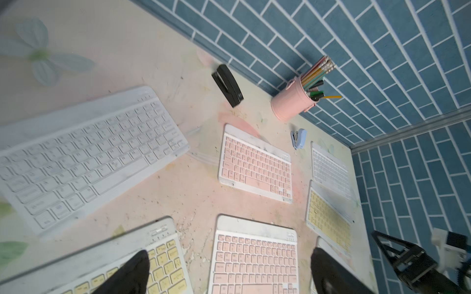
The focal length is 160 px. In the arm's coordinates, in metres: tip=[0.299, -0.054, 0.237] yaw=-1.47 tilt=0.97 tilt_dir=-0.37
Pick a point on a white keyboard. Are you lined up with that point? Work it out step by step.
White keyboard: pixel (84, 151)
Spot straight below the gripper: (155, 232)
Gap right in the picture ≈ -0.118 m
Gap up in the picture ≈ 0.109 m
Picture right, in the arm's axes = (cos(yaw), sin(yaw)) = (cos(-1.47), sin(-1.47)) = (0.101, -0.995)
Picture up, in the arm's axes = (-sin(yaw), cos(yaw)) = (0.995, 0.101)
Move = gap right × picture right + gap up × picture up = -0.118 × (0.101, -0.995) + 0.109 × (0.995, 0.101) = (0.097, 0.128) m
Goal = tip + move = (0.299, -0.054) + (0.097, 0.128) = (0.396, 0.074) m
Length of the move = √(0.097² + 0.128²) = 0.161 m
Lined up (within 0.02 m)? 0.161 ≥ 0.02, so no
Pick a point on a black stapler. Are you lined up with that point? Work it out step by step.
Black stapler: pixel (224, 80)
Spot straight below the gripper: (155, 232)
Gap right in the picture ≈ 0.111 m
Gap up in the picture ≈ 0.333 m
Picture right, in the arm's axes = (cos(yaw), sin(yaw)) = (cos(-1.47), sin(-1.47)) = (0.101, -0.995)
Picture up, in the arm's axes = (-sin(yaw), cos(yaw)) = (0.995, 0.101)
Move = gap right × picture right + gap up × picture up = 0.111 × (0.101, -0.995) + 0.333 × (0.995, 0.101) = (0.343, -0.077) m
Goal = tip + move = (0.299, -0.054) + (0.343, -0.077) = (0.642, -0.131) m
Length of the move = √(0.343² + (-0.077)²) = 0.352 m
Lined up (within 0.02 m)? 0.352 ≥ 0.02, so no
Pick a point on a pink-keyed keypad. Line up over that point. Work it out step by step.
Pink-keyed keypad: pixel (251, 166)
Spot straight below the gripper: (155, 232)
Gap right in the picture ≈ 0.206 m
Gap up in the picture ≈ 0.136 m
Picture right, in the arm's axes = (cos(yaw), sin(yaw)) = (cos(-1.47), sin(-1.47)) = (0.101, -0.995)
Picture up, in the arm's axes = (-sin(yaw), cos(yaw)) = (0.995, 0.101)
Move = gap right × picture right + gap up × picture up = 0.206 × (0.101, -0.995) + 0.136 × (0.995, 0.101) = (0.156, -0.191) m
Goal = tip + move = (0.299, -0.054) + (0.156, -0.191) = (0.455, -0.245) m
Length of the move = √(0.156² + (-0.191)²) = 0.247 m
Lined up to begin with (within 0.02 m)? 0.247 ≥ 0.02, so no
